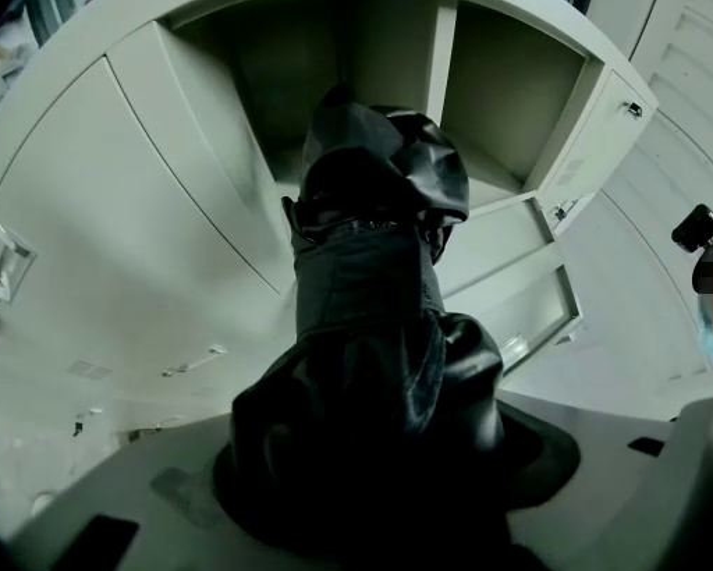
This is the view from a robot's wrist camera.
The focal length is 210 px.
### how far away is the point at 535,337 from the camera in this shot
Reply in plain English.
The point at 535,337 sits about 10.0 inches away.

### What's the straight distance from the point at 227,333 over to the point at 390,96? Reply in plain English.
15.7 inches

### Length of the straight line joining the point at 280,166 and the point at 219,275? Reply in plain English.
Around 12.0 inches.

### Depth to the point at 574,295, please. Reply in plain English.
9.9 inches or so.

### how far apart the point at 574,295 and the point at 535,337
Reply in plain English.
Roughly 4.8 inches in a straight line.

